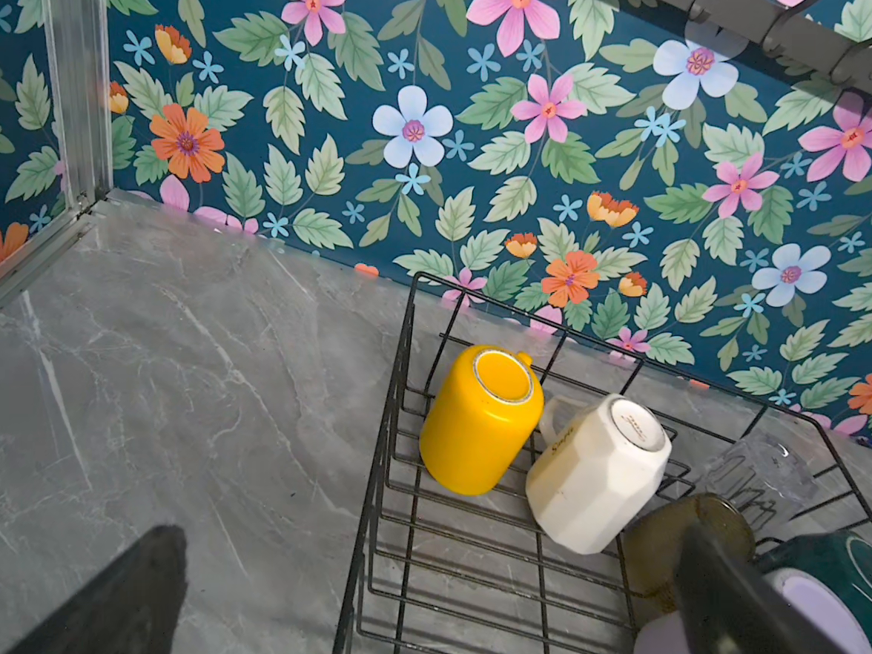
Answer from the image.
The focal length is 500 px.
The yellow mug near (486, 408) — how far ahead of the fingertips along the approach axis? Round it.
23 cm.
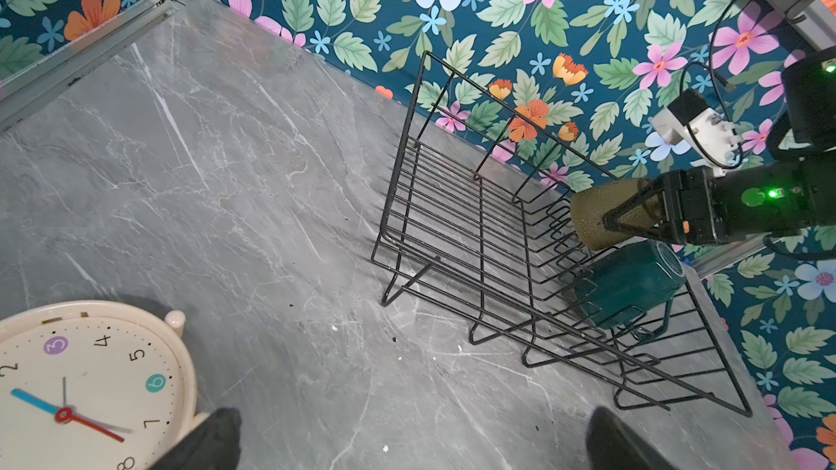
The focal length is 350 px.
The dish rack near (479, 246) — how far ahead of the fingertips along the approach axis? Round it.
37 cm.
